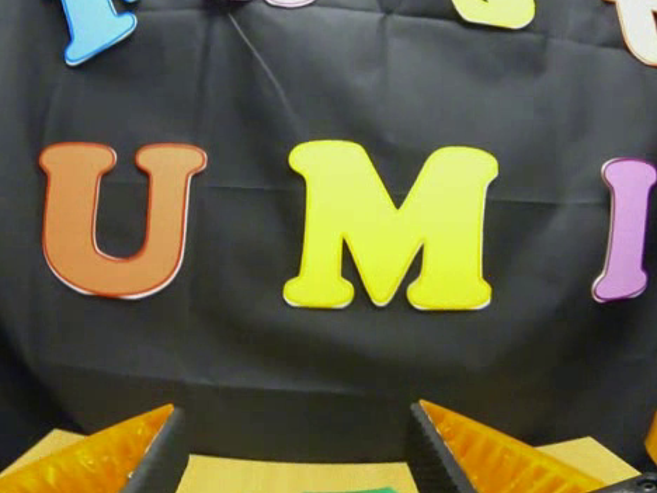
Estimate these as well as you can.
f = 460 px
[request] Check whether the distance from the camera to pixel (x=30, y=236) is below 40 inches. (Y/N)
[reply] Y
[request] Work out how far pixel (x=639, y=273) is from the camera's viewpoint.
[reply] It's roughly 28.1 inches from the lens.
[request] Check: pixel (x=591, y=79) nearer than 10 inches to camera? (Y/N)
[reply] N
